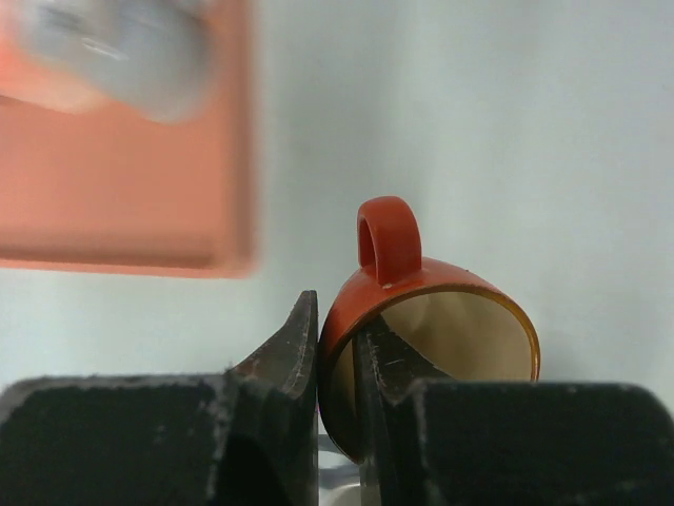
how far is the point at <361, 39> from the point at <190, 352> in real life
Give it in cm. A rough figure will do.
29cm
From the camera, how far is the point at <328, 18> (cm)? A rough figure will do.
31cm
Kindly provide the distance between the point at <71, 268> and the point at <518, 247>. Give it in cm. A rough figure will do.
36cm
Looking at this photo, what's the depth of the point at <226, 460> (cm)? A rough figure will do.
4cm
How far does the camera sit from the point at <71, 268> (cm)? A rough figure will do.
35cm
Let me know the depth of the point at <68, 218>. Give it in cm. A rough figure will do.
37cm
Find the depth of the point at <518, 247>. Give it in cm. A rough figure will do.
28cm
How far back from the lens is the point at <190, 352> (cm)? A rough figure will do.
36cm
